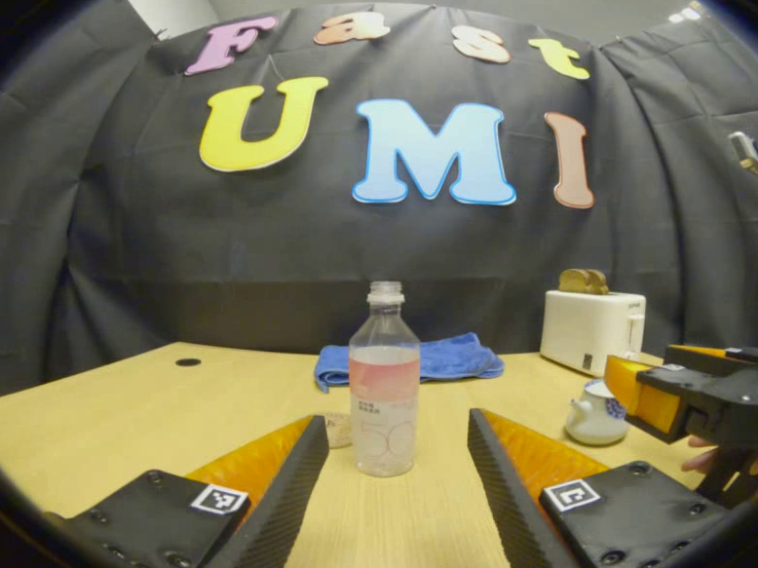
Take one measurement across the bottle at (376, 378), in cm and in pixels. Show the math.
Physical span ≈ 6.0 cm
Endpoints: (350, 378), (418, 378)
Span in the image = 418 - 350 = 68 px
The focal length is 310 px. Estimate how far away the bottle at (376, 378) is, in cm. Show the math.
Depth = focal length * physical span / span in the image = 310 * 6.0 / 68 = 27.4 cm
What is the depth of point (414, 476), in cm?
26.2
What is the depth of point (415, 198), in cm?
71.0
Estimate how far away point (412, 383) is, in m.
0.26
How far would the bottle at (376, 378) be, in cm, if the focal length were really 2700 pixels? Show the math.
Depth = focal length * physical span / span in the image = 2700 * 6.0 / 68 = 238.2 cm
